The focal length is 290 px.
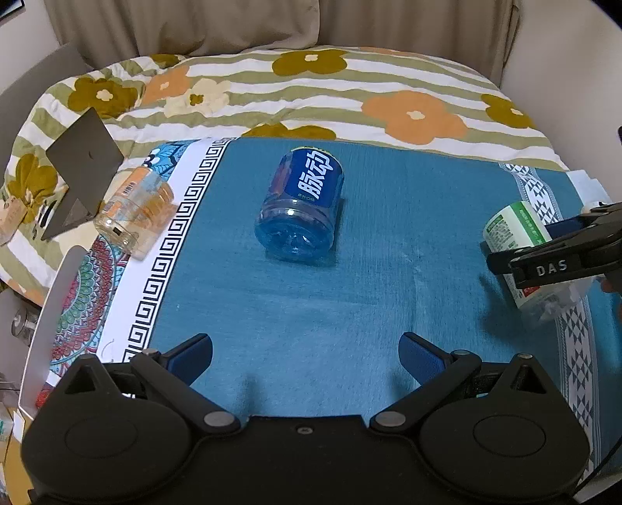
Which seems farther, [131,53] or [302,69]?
[131,53]

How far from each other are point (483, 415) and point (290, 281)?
0.205 meters

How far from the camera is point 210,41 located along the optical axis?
1036mm

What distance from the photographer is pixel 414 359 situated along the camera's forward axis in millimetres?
124

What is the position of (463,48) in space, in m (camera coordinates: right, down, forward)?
(0.752, -1.045, 0.909)

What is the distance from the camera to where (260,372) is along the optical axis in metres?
0.214

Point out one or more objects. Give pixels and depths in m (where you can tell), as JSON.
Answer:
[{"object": "grey card stand", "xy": [84, 167], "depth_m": 0.518}, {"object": "blue cup", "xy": [301, 208], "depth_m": 0.211}, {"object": "flowered striped quilt", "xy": [311, 93], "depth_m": 0.731}, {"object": "clear orange-labelled cup", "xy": [134, 212]}]

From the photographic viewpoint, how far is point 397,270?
24.9 cm

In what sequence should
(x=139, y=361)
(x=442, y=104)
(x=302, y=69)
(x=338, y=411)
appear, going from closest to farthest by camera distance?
(x=139, y=361), (x=338, y=411), (x=442, y=104), (x=302, y=69)

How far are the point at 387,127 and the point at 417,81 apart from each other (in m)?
0.330

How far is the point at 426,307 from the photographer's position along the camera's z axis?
0.230 metres

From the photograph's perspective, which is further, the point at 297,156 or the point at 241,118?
the point at 241,118

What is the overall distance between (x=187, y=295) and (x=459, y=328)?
0.242 metres

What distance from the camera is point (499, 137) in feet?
1.978

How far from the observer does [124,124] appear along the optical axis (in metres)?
0.771

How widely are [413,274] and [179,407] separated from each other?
0.739 ft

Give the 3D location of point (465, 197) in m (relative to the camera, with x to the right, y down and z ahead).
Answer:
(0.183, -0.083, 0.287)

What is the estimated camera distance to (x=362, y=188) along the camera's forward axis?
298 millimetres
